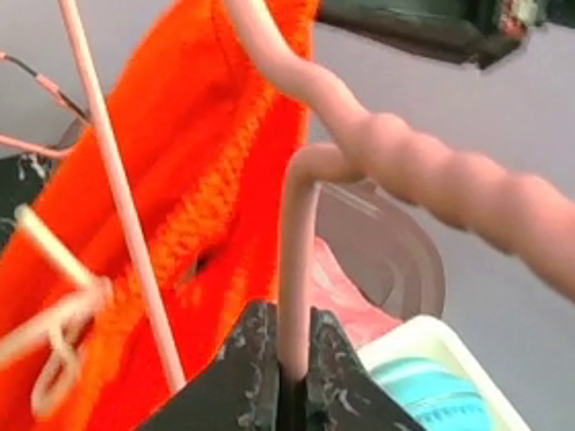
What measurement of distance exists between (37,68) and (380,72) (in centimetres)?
39.2

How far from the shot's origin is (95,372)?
0.285 meters

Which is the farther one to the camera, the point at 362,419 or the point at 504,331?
the point at 504,331

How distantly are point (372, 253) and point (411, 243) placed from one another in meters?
0.053

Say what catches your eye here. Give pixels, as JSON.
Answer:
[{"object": "pink hanger", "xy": [302, 251]}, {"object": "shorts", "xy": [152, 230]}]

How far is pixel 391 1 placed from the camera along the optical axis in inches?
12.31

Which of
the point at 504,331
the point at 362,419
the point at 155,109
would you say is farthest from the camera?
the point at 504,331

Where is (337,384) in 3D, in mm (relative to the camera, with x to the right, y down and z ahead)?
(6, 22, 102)

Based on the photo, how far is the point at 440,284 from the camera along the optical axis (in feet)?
2.875

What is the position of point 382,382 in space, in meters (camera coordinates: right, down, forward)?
(0.052, 0.090, 0.430)

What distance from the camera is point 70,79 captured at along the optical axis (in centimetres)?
89.5

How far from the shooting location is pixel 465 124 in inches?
35.91

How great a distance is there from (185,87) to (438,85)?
2.118ft

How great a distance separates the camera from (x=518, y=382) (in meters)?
0.953

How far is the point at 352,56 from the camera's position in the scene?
979mm

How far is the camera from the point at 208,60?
0.313m

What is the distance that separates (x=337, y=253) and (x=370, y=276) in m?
0.051
